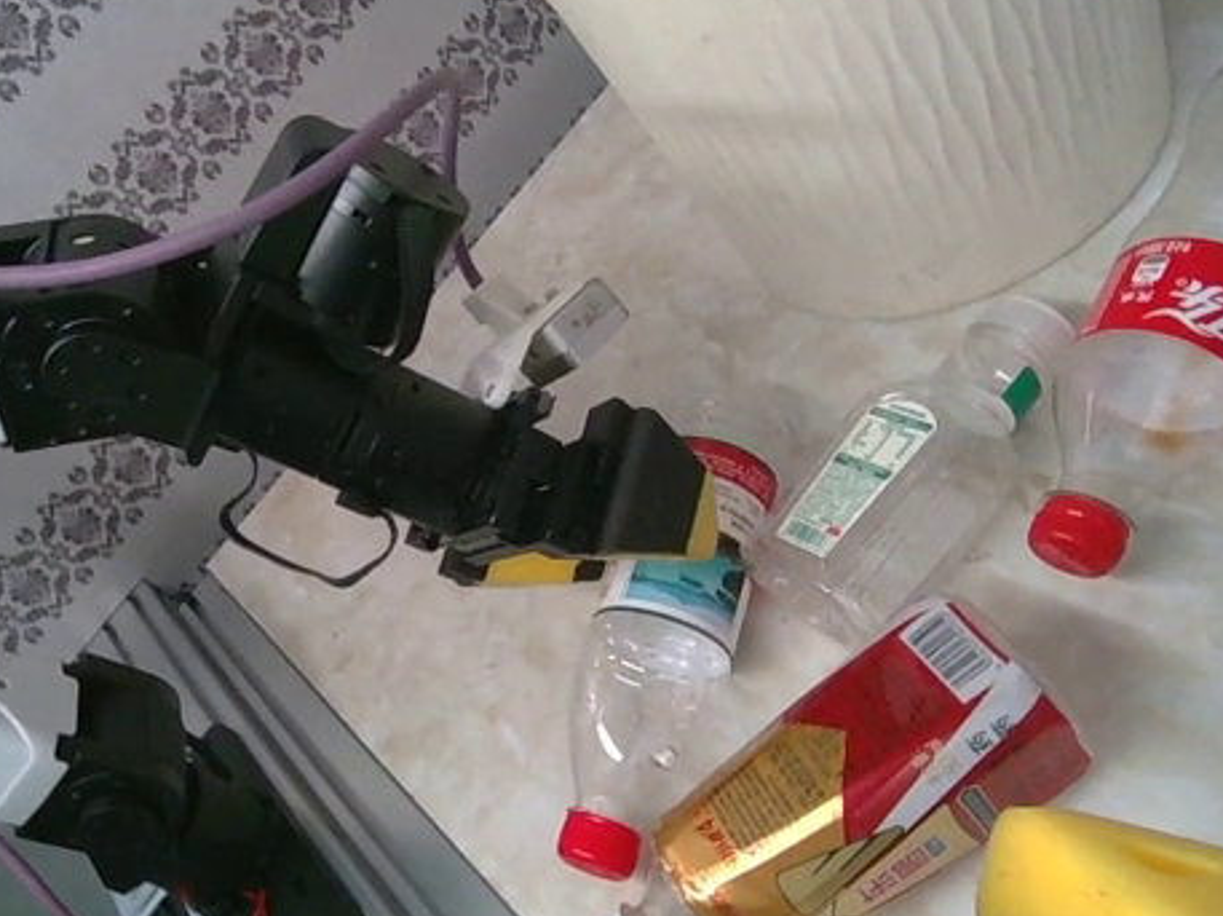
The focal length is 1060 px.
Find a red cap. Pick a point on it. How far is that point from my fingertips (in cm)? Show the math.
Where the fingertips would meet: at (465, 862), depth: about 9.3 cm
Red cap: at (1079, 534), depth: about 36.9 cm
Ahead = object depth - fingertip depth = 36.9 - 9.3 = 27.6 cm
Right of the fingertips: about 21.9 cm
Down from the fingertips: about -1.0 cm
Straight-line distance = sqrt(ahead^2 + right^2 + down^2) = sqrt(27.6^2 + 21.9^2 + (-1.0)^2) = 35.2 cm
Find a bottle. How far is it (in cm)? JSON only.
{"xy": [1162, 373], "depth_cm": 38.2}
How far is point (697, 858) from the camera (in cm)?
35.9
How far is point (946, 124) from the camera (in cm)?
43.0
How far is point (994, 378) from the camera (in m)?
0.43
